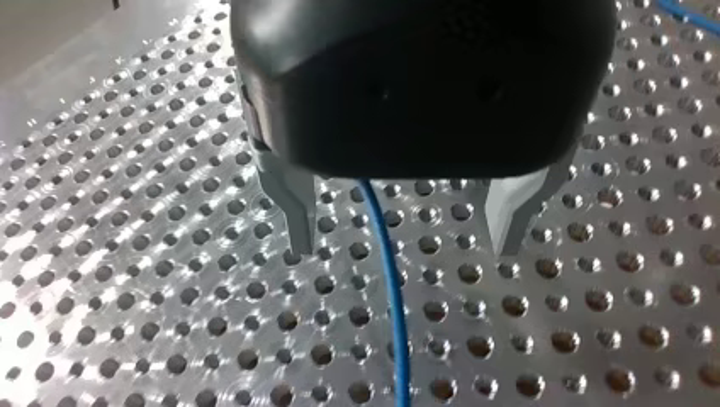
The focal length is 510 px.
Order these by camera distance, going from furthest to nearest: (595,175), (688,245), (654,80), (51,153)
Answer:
(51,153) → (654,80) → (595,175) → (688,245)

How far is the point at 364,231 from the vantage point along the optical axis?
0.214 m

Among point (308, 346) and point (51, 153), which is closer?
point (308, 346)

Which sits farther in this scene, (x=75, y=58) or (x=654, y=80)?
(x=75, y=58)

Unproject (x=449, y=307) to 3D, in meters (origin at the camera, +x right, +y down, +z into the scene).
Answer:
(0.031, 0.033, 0.191)

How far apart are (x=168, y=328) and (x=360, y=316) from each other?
0.078m

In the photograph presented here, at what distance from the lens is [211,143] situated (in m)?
0.258

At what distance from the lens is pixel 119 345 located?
8.15 inches

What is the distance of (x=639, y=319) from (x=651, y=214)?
0.142 ft

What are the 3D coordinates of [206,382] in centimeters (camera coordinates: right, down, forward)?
(-5.9, 6.1, 19.2)

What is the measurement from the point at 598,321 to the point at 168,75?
0.251 m

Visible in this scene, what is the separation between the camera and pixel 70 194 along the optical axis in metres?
0.256

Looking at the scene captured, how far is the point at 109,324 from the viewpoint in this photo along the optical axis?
213 mm

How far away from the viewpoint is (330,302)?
20.0 centimetres

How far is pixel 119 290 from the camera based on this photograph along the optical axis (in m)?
0.221

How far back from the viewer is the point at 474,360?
179mm

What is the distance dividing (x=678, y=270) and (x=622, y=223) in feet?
0.082
